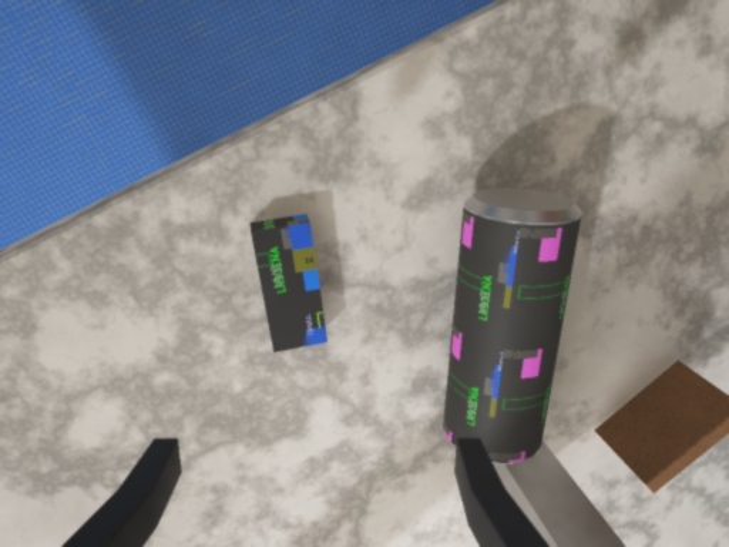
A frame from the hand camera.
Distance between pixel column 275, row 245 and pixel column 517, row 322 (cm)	11.5
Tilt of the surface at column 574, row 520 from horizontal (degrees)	90
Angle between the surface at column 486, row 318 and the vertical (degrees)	42
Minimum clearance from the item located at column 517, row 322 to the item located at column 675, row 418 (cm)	6.7
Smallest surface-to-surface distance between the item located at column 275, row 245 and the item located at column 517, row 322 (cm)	6.3
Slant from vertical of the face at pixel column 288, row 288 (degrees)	90
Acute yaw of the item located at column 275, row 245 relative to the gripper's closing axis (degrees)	83
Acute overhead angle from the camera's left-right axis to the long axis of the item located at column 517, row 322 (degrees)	88
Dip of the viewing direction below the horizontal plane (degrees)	65
